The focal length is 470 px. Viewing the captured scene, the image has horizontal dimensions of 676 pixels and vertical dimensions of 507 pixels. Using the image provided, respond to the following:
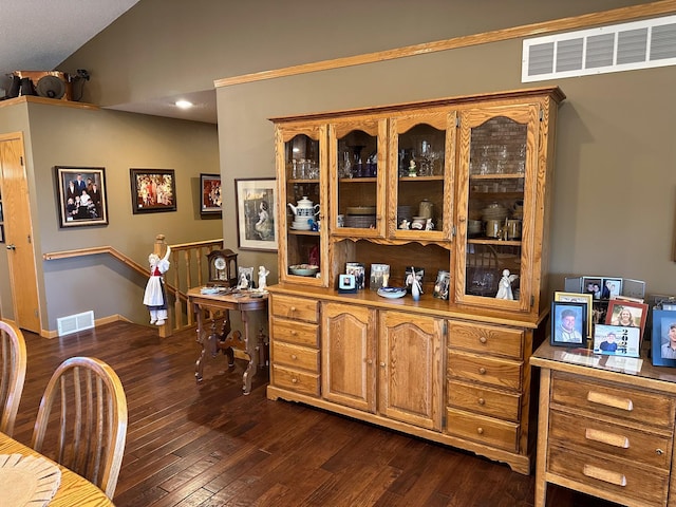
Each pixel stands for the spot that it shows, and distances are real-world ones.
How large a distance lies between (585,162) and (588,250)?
511 millimetres

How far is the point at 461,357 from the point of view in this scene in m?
2.65

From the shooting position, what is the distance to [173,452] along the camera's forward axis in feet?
9.19

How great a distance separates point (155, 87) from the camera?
4758 mm

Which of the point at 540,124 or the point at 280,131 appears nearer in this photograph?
the point at 540,124

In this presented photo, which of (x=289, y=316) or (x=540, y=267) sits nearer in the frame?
(x=540, y=267)

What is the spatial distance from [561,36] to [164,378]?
3781mm

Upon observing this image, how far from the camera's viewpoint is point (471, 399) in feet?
8.66

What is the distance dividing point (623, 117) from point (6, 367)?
10.4 feet

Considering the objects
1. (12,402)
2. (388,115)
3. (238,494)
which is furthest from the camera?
(388,115)

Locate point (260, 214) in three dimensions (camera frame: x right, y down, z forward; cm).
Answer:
(-69, -34, 415)

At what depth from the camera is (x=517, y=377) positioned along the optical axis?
2.49 metres

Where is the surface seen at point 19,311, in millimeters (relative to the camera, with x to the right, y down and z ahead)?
(-3708, 670, 5422)

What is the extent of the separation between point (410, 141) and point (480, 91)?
58 centimetres

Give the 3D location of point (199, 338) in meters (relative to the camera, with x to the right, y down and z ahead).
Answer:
(-1.16, 0.71, 3.88)

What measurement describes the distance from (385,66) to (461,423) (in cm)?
242

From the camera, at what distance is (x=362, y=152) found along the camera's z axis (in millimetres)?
3047

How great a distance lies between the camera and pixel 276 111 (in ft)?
12.8

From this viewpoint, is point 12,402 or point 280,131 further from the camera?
point 280,131

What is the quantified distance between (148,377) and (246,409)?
1.13 meters

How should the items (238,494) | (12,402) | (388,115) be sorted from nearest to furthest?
(12,402) → (238,494) → (388,115)

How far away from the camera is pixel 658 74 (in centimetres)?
245

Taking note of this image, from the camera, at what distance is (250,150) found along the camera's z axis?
161 inches
